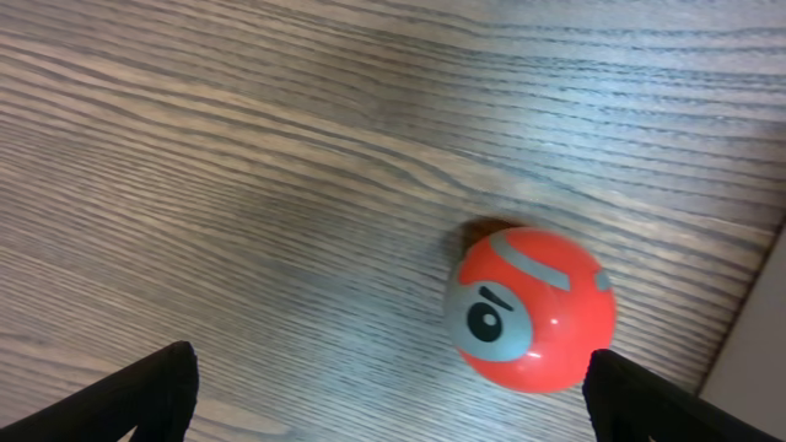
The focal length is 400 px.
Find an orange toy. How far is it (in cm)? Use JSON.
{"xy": [531, 311], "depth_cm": 12.0}
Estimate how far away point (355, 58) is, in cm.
16.5
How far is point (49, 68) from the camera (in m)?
0.187
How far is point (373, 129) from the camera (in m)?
0.170
